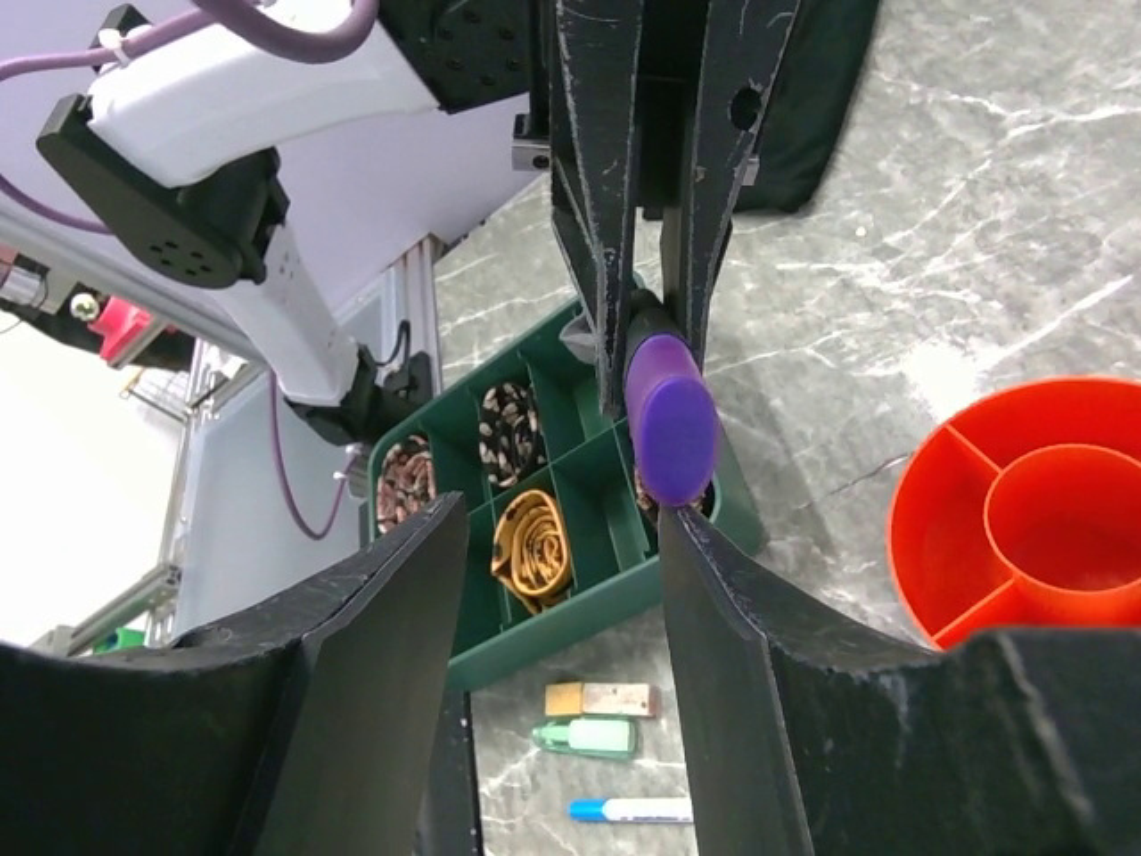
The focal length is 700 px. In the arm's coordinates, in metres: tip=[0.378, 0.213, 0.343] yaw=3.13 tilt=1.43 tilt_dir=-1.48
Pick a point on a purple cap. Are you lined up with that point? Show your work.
Purple cap: pixel (674, 423)
Going straight down, the gripper lands at: (918, 702)
Offset right in the picture ≈ 0.033 m, after correcting for the viewing angle (in raw pixels, the point is left of the landing spot)
Offset up in the picture ≈ 0.005 m
Picture right, in the arm's axes = (cos(yaw), sin(yaw)) = (cos(3.13), sin(3.13)) = (-1.000, 0.012)
Picture up, in the arm's axes = (-sin(yaw), cos(yaw)) = (-0.012, -1.000)
Move = offset right * picture right + offset up * picture up = 0.033 * (-1.000, 0.012) + 0.005 * (-0.012, -1.000) = (-0.033, -0.005) m
Goal = tip + move = (0.378, 0.213) + (-0.033, -0.005) = (0.345, 0.208) m
Length of the move = sqrt((-0.033)^2 + (-0.005)^2) = 0.033 m
Lined up (within 0.02 m)? 0.033 >= 0.02, so no
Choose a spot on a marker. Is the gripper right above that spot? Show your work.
Marker: pixel (664, 810)
Going straight down, the gripper lands at: (918, 702)
Offset right in the picture ≈ -0.161 m
Offset up in the picture ≈ -0.052 m
Picture right, in the arm's axes = (cos(yaw), sin(yaw)) = (cos(3.13), sin(3.13)) = (-1.000, 0.012)
Picture up, in the arm's axes = (-sin(yaw), cos(yaw)) = (-0.012, -1.000)
Move = offset right * picture right + offset up * picture up = -0.161 * (-1.000, 0.012) + (-0.052) * (-0.012, -1.000) = (0.162, 0.050) m
Goal = tip + move = (0.378, 0.213) + (0.162, 0.050) = (0.540, 0.263) m
Length of the move = sqrt(0.162^2 + 0.050^2) = 0.170 m
Lined up (within 0.02 m)? 0.170 >= 0.02, so no
